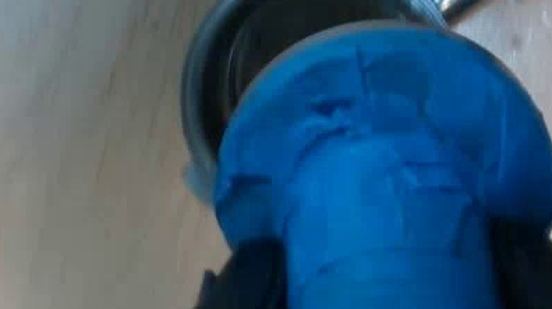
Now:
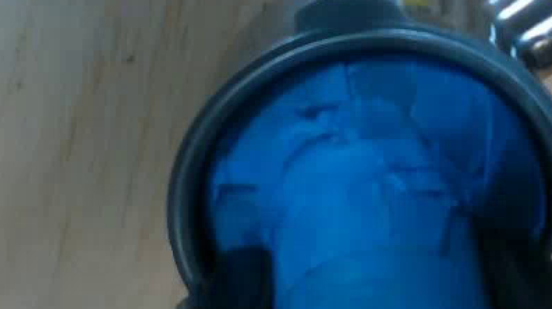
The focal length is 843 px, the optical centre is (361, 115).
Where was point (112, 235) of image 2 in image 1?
[137, 157]
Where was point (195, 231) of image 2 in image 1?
[202, 118]
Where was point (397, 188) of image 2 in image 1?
moved
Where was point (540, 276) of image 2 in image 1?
on the gripper
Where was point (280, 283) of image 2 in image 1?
on the gripper
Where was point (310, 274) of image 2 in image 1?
moved
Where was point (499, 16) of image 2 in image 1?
out of view
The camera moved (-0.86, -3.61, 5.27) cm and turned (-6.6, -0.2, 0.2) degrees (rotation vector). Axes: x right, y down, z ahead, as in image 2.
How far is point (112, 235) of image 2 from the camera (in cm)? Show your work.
Match in image 1: (137, 157)
Lens distortion: small
With the camera's turn undone = (137, 157) rotated by (6.6, 0.2, -0.2) degrees = (140, 61)
Parallax in y = 61 - 235 = -174 px
Pixels from centre = 61 - 115 = -54 px
Depth = (focal length * move down - pixels from centre * move ahead) / parallax = (843 * (-3.61) - (-54) * 5.27) / (-174) = (-3043.23 - (-284.58)) / (-174) = -2758.65 / (-174) = 15.9 cm
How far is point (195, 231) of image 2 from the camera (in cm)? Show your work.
Match in image 1: (202, 118)
Lens distortion: small
With the camera's turn undone = (202, 118) rotated by (6.6, 0.2, -0.2) degrees = (204, 21)
Parallax in y = 21 - 231 = -210 px
Pixels from centre = 21 - 115 = -94 px
Depth = (focal length * move down - pixels from centre * move ahead) / parallax = (843 * (-3.61) - (-94) * 5.27) / (-210) = (-3043.23 - (-495.38)) / (-210) = -2547.85 / (-210) = 12.1 cm
